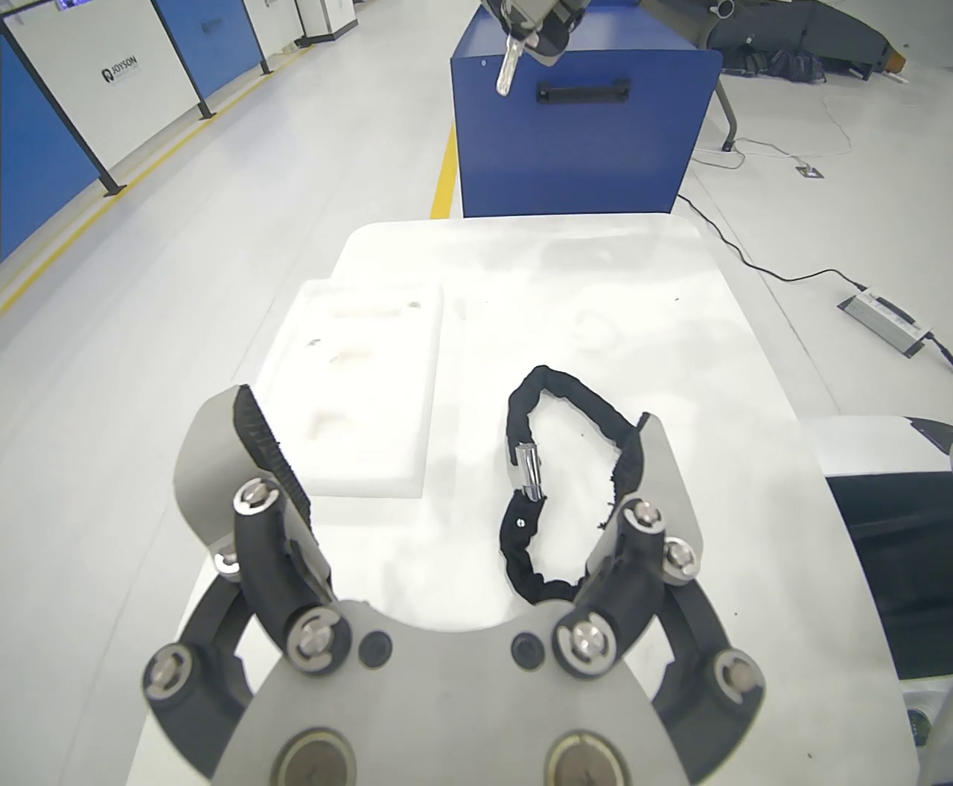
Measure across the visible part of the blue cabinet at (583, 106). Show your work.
True size ≈ 40.1 cm
Edges: (454, 110), (708, 104)
Apparent size = √((708 - 454)² + (110 - 104)²) = 254 px
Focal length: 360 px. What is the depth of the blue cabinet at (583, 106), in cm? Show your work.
Distance from the camera = focal length × true size / apparent size = 360 × 40.1 / 254 = 56.8 cm
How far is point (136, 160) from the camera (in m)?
2.623
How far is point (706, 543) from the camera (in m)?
0.301
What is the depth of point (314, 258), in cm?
165.5
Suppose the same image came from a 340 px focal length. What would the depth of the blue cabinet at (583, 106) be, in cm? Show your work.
Distance from the camera = focal length × true size / apparent size = 340 × 40.1 / 254 = 53.7 cm
